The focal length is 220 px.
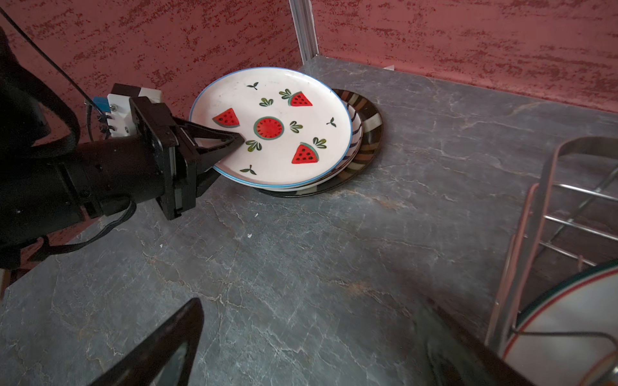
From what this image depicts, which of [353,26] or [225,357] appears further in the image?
[353,26]

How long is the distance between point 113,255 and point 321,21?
0.593m

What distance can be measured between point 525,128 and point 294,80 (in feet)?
1.031

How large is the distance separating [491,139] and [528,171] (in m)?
0.055

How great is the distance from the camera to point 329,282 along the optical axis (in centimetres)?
22.5

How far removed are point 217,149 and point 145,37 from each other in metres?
0.294

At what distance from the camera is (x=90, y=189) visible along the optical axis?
0.522 feet

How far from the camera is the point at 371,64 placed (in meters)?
0.489

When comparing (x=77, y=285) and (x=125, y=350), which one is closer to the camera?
(x=125, y=350)

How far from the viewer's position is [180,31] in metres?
0.388

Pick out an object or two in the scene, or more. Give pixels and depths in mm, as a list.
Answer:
- watermelon plate (270, 127): 292 mm

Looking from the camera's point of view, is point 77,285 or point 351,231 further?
point 77,285

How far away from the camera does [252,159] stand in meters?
0.259

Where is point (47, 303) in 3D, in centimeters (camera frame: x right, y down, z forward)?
(-35.3, 14.9, 29.6)

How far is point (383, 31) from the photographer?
1.387ft

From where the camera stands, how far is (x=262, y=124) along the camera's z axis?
29.3 centimetres

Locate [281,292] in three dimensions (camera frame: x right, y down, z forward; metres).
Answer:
(-0.025, 0.105, 0.231)

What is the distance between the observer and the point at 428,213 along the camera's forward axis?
0.243 meters
